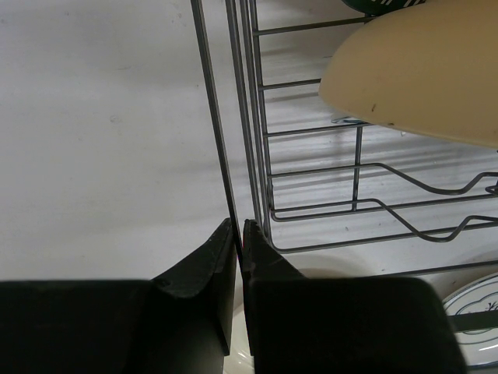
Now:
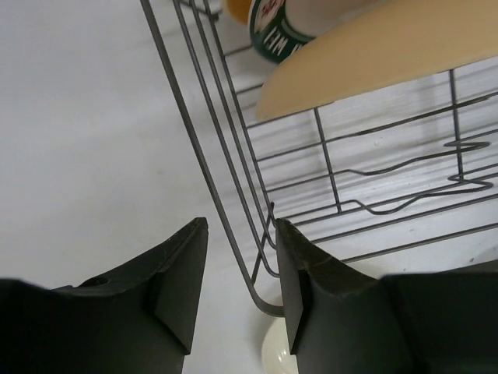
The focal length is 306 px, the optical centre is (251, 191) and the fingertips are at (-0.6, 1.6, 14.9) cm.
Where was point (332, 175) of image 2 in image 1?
[358, 168]
